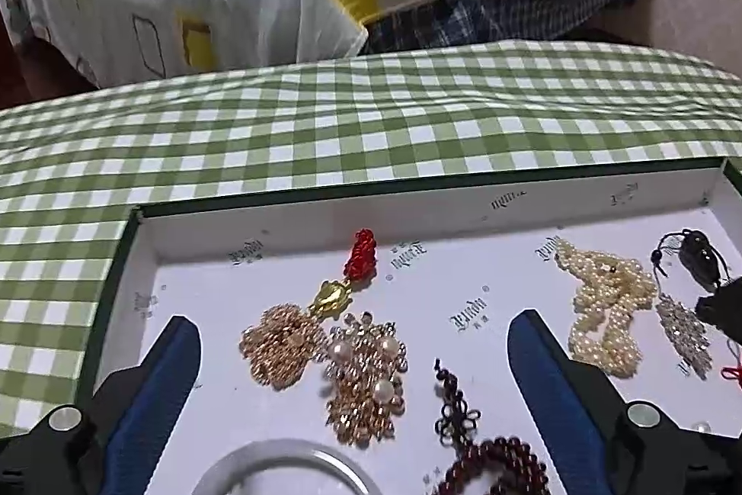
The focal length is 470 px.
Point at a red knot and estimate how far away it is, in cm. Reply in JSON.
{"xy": [350, 277], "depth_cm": 20.5}
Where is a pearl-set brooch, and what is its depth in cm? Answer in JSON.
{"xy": [369, 380], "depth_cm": 16.9}
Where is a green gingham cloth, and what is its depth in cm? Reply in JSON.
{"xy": [319, 117], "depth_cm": 31.3}
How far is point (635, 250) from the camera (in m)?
0.214
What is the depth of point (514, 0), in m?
0.675
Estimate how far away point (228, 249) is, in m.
0.220
